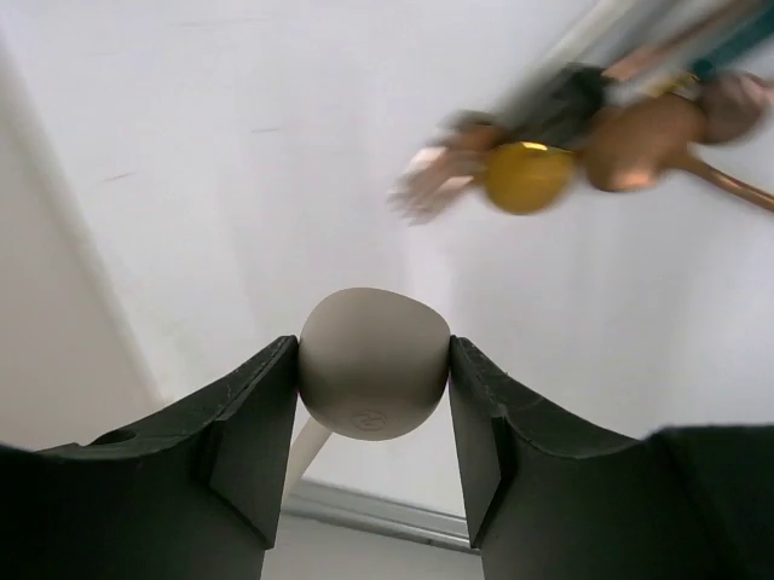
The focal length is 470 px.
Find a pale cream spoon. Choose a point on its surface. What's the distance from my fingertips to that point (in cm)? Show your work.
Where the fingertips would meet: pixel (371, 348), depth ≈ 14.9 cm
Pale cream spoon: pixel (373, 372), depth ≈ 12.3 cm
Ahead = object depth - fingertip depth = 12.3 - 14.9 = -2.6 cm
Right of the fingertips ≈ 0.1 cm
Down from the fingertips ≈ 0.4 cm
Straight-line distance = √(ahead² + right² + down²) = √((-2.6)² + 0.1² + 0.4²) = 2.6 cm
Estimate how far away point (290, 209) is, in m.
0.29
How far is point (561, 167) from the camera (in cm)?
21.5
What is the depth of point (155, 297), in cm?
36.8
